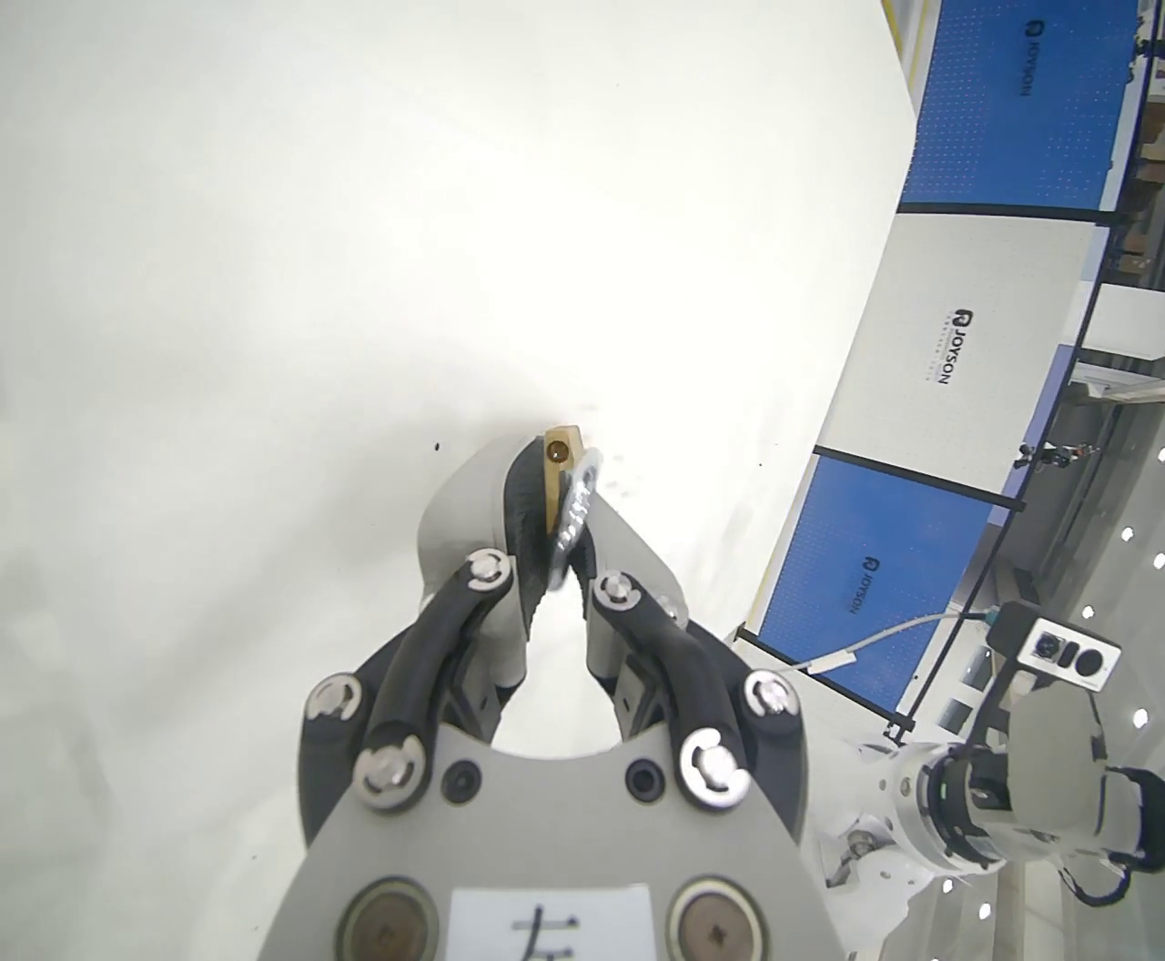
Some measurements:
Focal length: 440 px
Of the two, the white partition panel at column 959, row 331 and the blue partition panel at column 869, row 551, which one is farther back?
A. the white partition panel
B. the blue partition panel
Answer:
B. the blue partition panel
